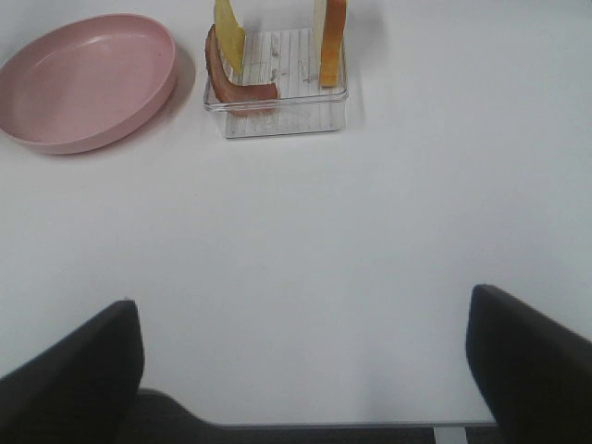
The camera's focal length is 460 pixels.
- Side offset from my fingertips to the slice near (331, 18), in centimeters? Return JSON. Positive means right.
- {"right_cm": 3.9}
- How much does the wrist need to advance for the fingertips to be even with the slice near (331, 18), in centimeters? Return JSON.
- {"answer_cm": 35.1}
